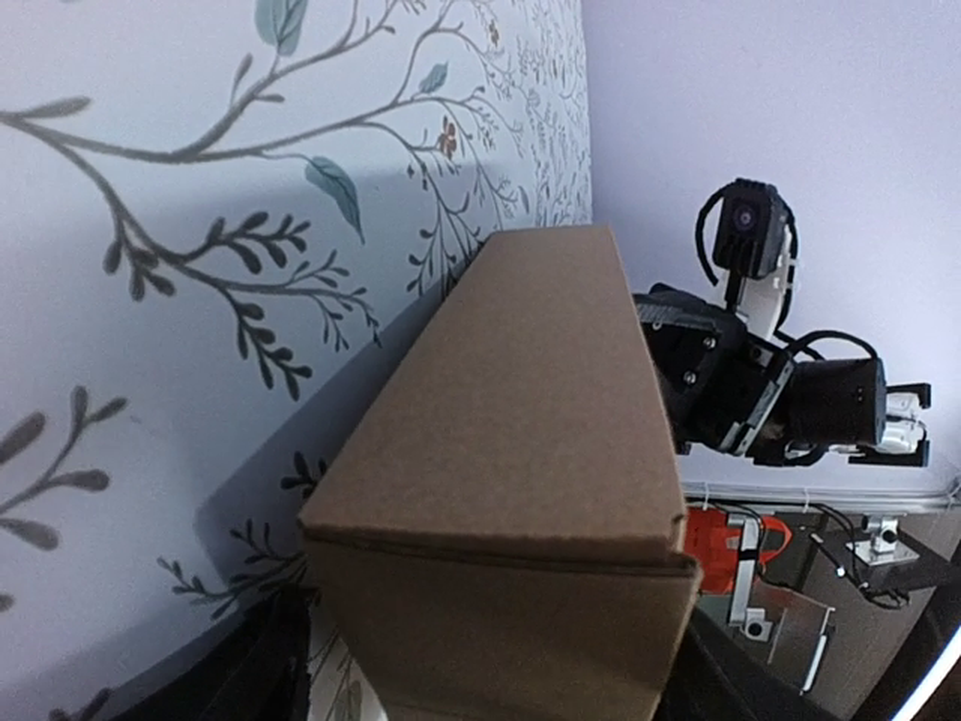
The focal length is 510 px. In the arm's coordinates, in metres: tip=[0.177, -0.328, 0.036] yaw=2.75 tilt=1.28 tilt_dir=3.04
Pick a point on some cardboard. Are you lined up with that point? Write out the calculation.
Cardboard: at (491, 526)
Going straight down, the gripper lands at: (318, 579)
Offset right in the picture ≈ -0.024 m, ignoring height (the point only appears right of the landing spot because of the viewpoint)
Offset up in the picture ≈ 0.034 m
Picture right, in the arm's axes = (cos(yaw), sin(yaw)) = (cos(2.75), sin(2.75)) = (-0.924, 0.382)
Picture up, in the arm's axes = (-sin(yaw), cos(yaw)) = (-0.382, -0.924)
Move = offset right * picture right + offset up * picture up = -0.024 * (-0.924, 0.382) + 0.034 * (-0.382, -0.924) = (0.009, -0.041) m
Target = tip + move = (0.177, -0.328) + (0.009, -0.041) = (0.186, -0.369) m
Distance to move = sqrt(0.009^2 + (-0.041)^2) = 0.042 m
Lined up (within 0.02 m)? 0.042 >= 0.02, so no
